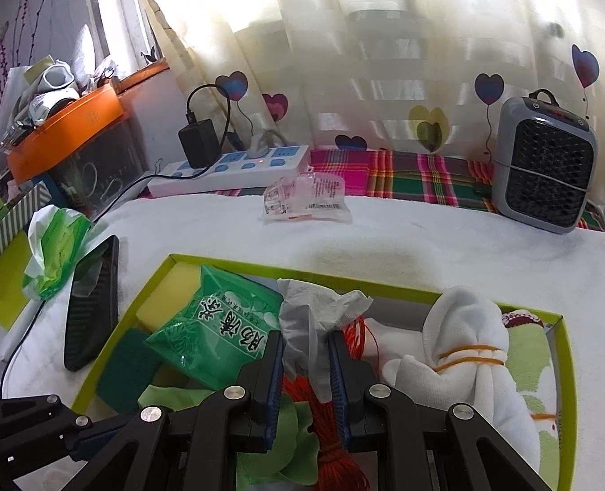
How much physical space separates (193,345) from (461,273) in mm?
190

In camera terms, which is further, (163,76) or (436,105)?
(163,76)

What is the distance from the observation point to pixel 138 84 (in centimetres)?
40.2

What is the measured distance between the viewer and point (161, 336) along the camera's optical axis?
0.399 ft

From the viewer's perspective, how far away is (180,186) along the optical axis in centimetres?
36.2

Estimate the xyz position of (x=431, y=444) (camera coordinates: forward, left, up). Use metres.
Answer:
(0.057, -0.038, -0.057)

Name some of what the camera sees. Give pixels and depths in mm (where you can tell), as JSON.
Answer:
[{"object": "crumpled grey-white tissue", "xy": [305, 315], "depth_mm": 112}, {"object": "opened green tissue pack", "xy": [57, 248]}, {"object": "red tassel", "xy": [336, 475], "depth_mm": 82}, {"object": "small grey heater", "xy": [546, 163]}, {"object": "light green cloth", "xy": [269, 453]}, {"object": "power strip", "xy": [234, 167], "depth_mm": 352}]

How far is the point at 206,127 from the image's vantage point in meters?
0.348

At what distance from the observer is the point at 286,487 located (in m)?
0.095

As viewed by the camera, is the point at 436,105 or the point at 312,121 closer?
the point at 436,105

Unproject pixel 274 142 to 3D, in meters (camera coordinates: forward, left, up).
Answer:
(0.392, 0.041, 0.157)

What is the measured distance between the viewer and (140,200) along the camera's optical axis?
35.2 cm

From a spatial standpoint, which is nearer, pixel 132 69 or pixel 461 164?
pixel 461 164

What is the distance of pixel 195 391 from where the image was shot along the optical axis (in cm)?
12.1

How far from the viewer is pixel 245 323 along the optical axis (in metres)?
0.147

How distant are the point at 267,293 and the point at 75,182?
48.0cm

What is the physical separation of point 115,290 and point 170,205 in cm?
14.1

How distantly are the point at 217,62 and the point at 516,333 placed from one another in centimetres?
42.1
